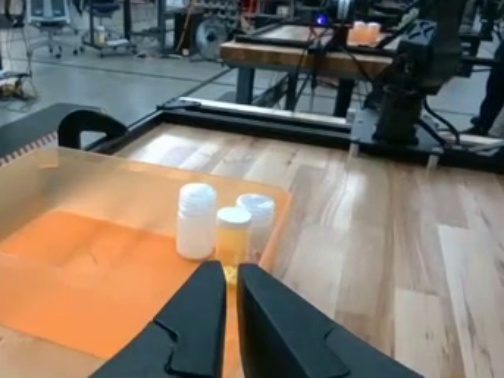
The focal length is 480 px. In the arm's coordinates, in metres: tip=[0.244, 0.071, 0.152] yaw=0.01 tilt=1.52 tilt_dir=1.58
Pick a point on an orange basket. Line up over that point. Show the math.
Orange basket: at (38, 246)
Spot straight below the gripper: below the picture
Offset right in the picture ~ -0.148 m
Offset up in the picture ~ 0.294 m
Picture right, in the arm's axes = (cos(yaw), sin(yaw)) = (cos(0.01), sin(0.01)) = (1.000, 0.010)
Picture up, in the arm's axes = (-sin(yaw), cos(yaw)) = (-0.010, 1.000)
Move = offset right * picture right + offset up * picture up = -0.148 * (1.000, 0.010) + 0.294 * (-0.010, 1.000) = (-0.151, 0.293) m
Goal = tip + move = (0.244, 0.071) + (-0.151, 0.293) = (0.093, 0.364) m
Length of the move = sqrt((-0.151)**2 + 0.293**2) = 0.330 m
Lined up before moving (within 0.02 m)? 0.330 >= 0.02, so no
